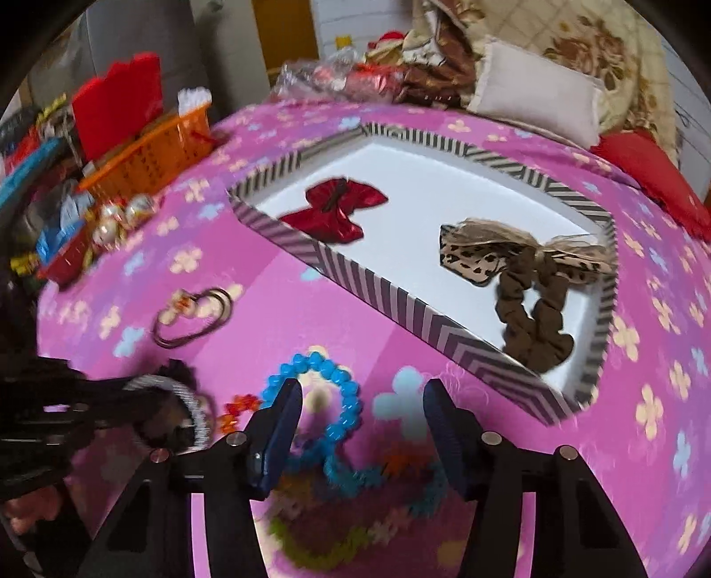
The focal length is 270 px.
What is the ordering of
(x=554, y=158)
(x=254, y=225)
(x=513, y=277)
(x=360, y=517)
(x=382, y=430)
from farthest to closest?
(x=554, y=158)
(x=254, y=225)
(x=513, y=277)
(x=382, y=430)
(x=360, y=517)

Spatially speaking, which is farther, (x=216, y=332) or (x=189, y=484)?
(x=216, y=332)

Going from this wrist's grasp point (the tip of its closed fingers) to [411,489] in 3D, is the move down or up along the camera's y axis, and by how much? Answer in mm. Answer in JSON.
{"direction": "down", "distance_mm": 48}

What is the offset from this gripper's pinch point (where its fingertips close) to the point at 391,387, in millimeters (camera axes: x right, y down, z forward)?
(18, 3, 19)

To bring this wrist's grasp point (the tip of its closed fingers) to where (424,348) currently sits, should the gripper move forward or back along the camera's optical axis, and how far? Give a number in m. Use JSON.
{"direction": "forward", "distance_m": 0.030}

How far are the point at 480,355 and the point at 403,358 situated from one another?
47 millimetres

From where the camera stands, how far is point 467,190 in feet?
0.819

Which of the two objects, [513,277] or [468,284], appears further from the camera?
[468,284]

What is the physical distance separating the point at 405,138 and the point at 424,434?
33.7cm

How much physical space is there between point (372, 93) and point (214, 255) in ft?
2.318

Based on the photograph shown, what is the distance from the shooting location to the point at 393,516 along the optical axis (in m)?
0.106

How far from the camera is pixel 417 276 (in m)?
0.190

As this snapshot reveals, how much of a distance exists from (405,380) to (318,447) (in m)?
0.060

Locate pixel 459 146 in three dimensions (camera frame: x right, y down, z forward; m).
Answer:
(0.117, -0.196, 0.257)

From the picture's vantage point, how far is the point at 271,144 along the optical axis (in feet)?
1.352

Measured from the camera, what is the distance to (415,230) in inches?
8.58

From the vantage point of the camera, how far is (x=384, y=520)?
10.5cm

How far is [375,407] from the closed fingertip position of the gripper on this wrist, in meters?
0.020

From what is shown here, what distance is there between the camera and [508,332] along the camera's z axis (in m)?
0.147

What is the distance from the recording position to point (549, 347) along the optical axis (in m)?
0.128

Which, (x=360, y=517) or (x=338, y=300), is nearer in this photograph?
(x=360, y=517)

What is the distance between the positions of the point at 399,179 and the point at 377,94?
57.6 centimetres

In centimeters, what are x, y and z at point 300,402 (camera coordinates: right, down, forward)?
(-2.4, 3.6, 10.8)

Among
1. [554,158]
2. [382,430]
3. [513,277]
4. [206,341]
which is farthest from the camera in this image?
[554,158]

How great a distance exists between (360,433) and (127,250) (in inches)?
15.60

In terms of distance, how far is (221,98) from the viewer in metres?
1.111

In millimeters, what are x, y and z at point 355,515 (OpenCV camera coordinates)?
(-1, 97, 109)
